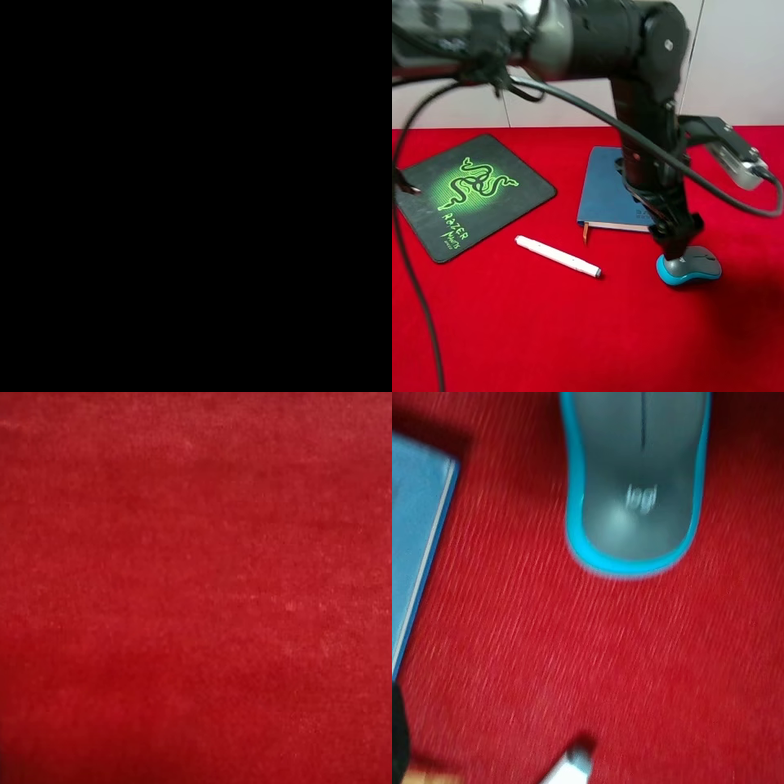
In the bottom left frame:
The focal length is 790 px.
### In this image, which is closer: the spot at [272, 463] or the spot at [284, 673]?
The spot at [284, 673]

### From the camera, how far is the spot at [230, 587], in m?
0.458 m

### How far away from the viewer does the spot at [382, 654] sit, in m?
0.420 m

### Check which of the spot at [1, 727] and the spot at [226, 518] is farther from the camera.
The spot at [226, 518]

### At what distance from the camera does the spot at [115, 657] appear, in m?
0.429 m

